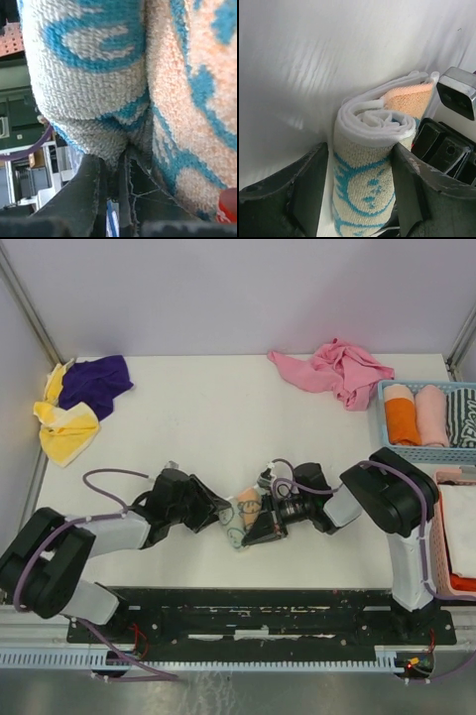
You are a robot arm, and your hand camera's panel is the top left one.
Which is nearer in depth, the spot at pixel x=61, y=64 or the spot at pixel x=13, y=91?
The spot at pixel x=61, y=64.
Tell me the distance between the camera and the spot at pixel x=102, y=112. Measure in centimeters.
~12.3 cm.
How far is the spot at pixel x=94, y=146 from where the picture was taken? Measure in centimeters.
~13.0 cm.
